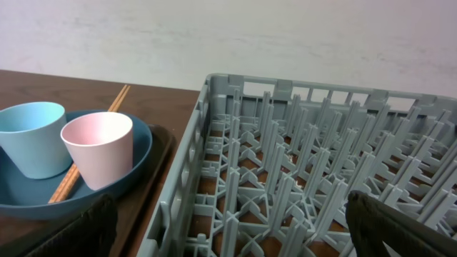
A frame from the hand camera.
How far must the arm move sideways so the gripper is aligned with the light blue cup near (32, 121) (inches)? Roughly is fine.
10 to the left
i need the depth for the blue plate near (26, 193)
Answer in inches. Roughly is fine.
11
Operator question: is the blue plate near (26, 193) to the gripper's left in this view? Write 1 for yes and 0 for no.
1
